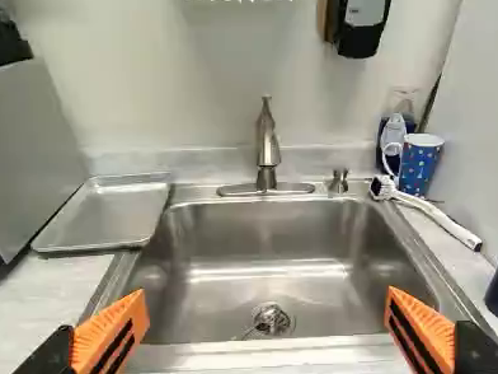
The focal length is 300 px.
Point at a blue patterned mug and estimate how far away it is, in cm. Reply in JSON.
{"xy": [422, 146], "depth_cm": 68.5}
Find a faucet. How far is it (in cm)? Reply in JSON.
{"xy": [267, 143], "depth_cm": 55.3}
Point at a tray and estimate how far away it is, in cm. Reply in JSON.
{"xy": [114, 210], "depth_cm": 74.2}
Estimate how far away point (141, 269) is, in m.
0.599
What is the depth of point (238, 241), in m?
0.823
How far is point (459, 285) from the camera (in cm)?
52.2
